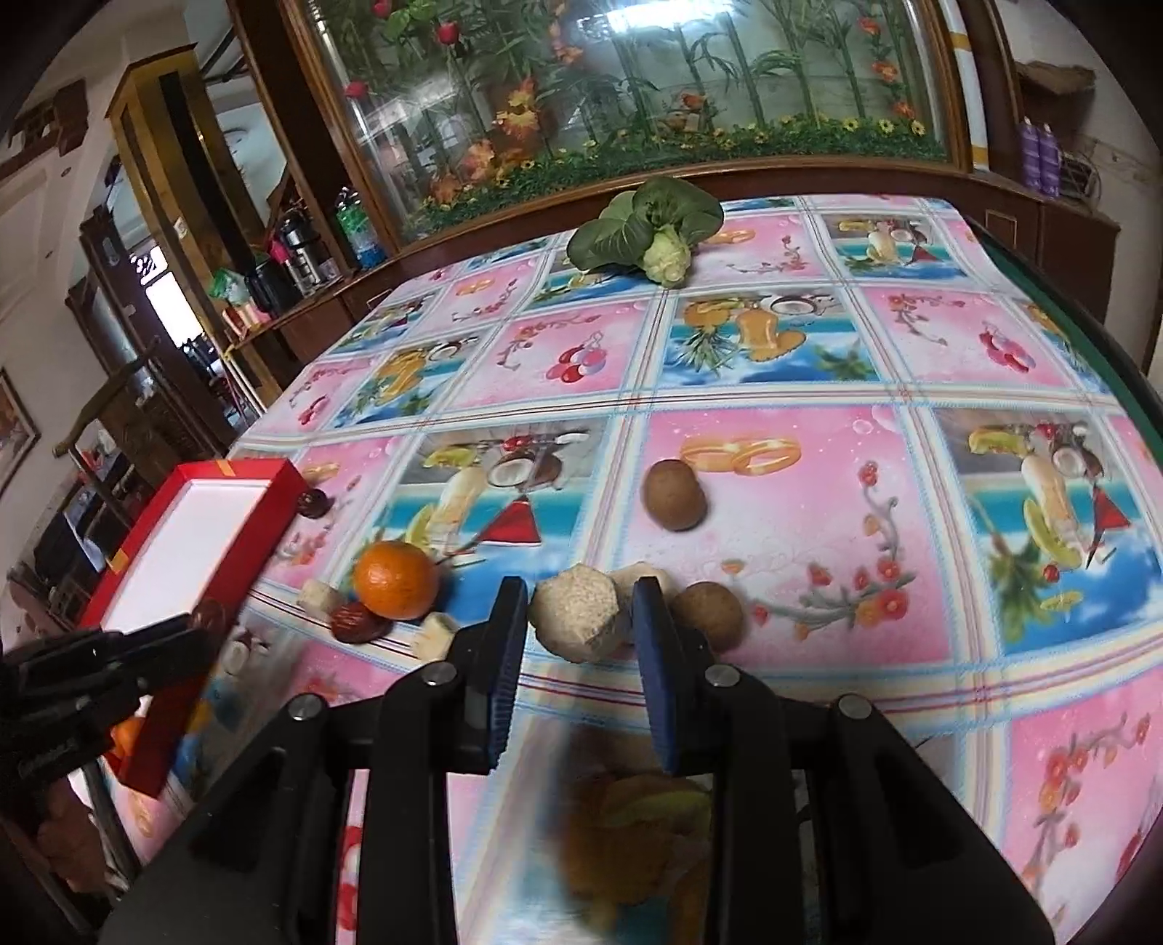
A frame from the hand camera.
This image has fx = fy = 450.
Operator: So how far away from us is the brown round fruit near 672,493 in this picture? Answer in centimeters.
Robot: 15.6 cm
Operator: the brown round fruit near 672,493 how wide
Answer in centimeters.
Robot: 2.1 cm
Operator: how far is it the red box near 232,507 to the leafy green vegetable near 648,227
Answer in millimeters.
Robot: 417 mm
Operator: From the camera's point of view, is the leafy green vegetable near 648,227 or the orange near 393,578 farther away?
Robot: the leafy green vegetable
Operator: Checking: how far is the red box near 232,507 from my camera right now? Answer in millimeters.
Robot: 297 mm
